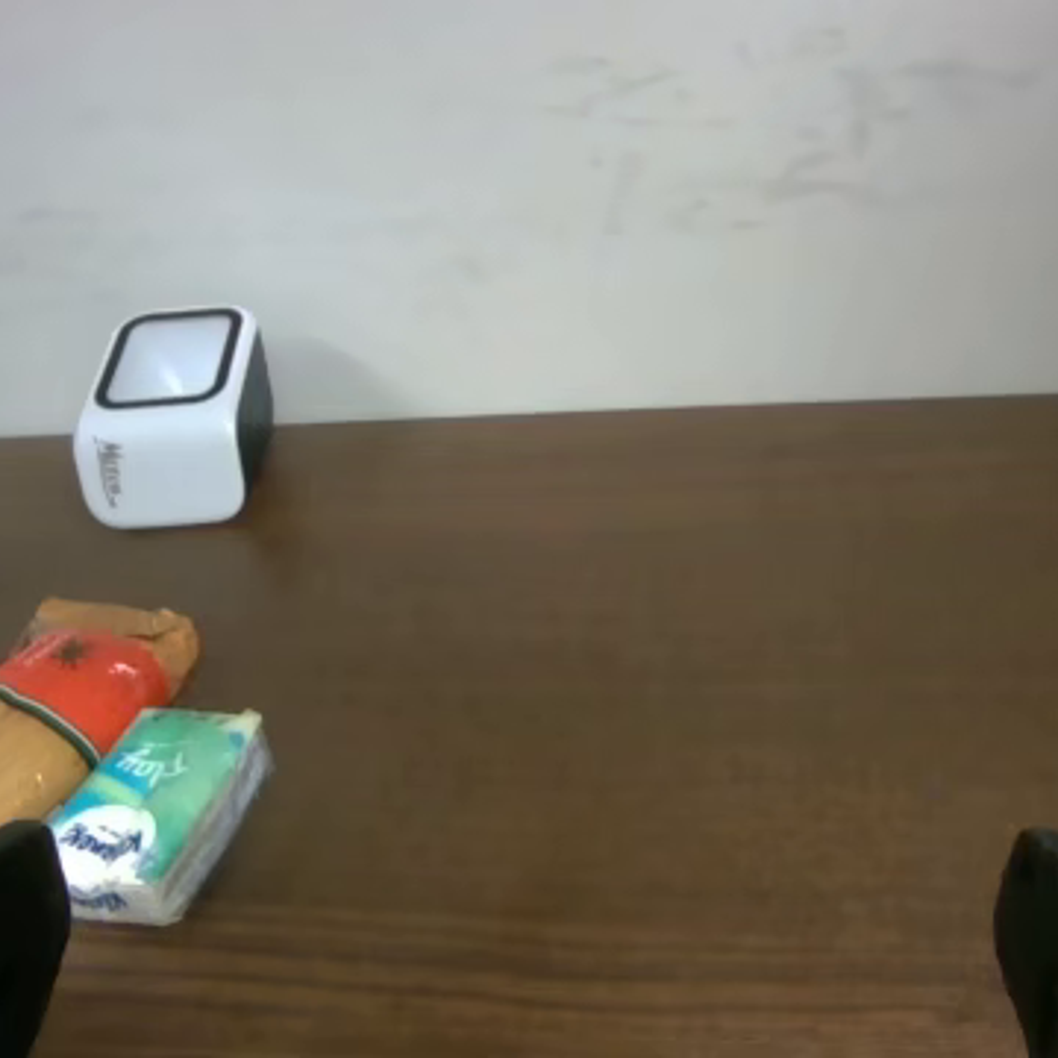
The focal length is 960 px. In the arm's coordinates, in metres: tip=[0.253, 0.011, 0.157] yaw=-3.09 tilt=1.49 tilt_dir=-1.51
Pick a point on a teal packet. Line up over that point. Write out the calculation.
Teal packet: pixel (145, 824)
Spot straight below the gripper: below the picture
Offset right in the picture ≈ -0.134 m
Offset up in the picture ≈ 0.148 m
Picture right, in the arm's axes = (cos(yaw), sin(yaw)) = (cos(-3.09), sin(-3.09)) = (-0.999, -0.052)
Picture up, in the arm's axes = (-sin(yaw), cos(yaw)) = (0.052, -0.999)
Move = offset right × picture right + offset up × picture up = -0.134 × (-0.999, -0.052) + 0.148 × (0.052, -0.999) = (0.142, -0.141) m
Target = tip + move = (0.253, 0.011) + (0.142, -0.141) = (0.395, -0.130) m
Length of the move = √(0.142² + (-0.141)²) = 0.200 m
Already lined up (within 0.02 m)? 0.200 ≥ 0.02, so no
